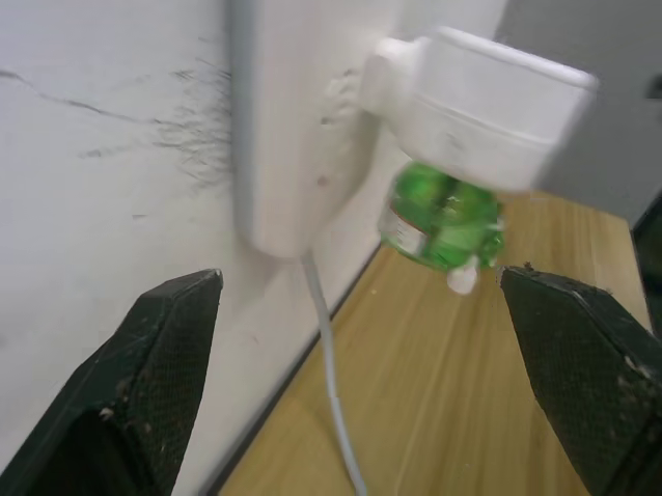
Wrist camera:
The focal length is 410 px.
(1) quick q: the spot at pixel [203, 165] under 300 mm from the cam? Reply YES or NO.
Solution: YES
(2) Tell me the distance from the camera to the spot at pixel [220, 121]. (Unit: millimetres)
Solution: 132 mm.
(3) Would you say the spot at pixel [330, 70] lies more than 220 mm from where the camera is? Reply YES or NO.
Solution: NO
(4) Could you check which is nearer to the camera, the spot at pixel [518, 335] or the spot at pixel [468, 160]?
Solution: the spot at pixel [518, 335]
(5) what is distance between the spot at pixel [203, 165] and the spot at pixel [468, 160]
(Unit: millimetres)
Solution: Straight line: 86 mm.
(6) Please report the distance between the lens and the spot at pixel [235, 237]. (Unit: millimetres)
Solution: Around 167 mm.
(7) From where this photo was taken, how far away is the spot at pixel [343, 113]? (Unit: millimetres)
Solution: Approximately 149 mm.
